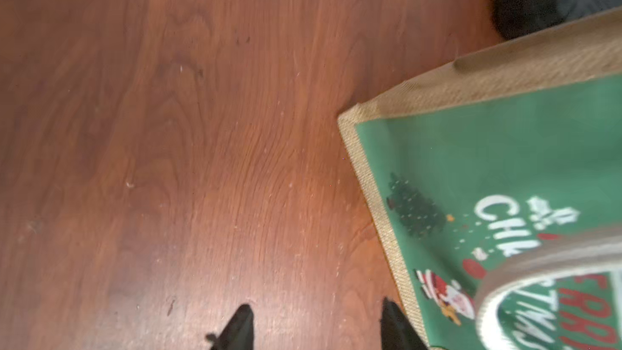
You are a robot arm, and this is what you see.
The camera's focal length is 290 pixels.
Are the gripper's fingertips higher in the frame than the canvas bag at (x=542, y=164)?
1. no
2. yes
1
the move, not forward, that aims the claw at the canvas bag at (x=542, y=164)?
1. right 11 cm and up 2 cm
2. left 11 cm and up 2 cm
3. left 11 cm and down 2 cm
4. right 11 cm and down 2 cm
1
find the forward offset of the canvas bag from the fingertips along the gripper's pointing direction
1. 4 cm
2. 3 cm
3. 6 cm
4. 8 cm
3
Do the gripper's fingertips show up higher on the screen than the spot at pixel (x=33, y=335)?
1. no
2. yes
2
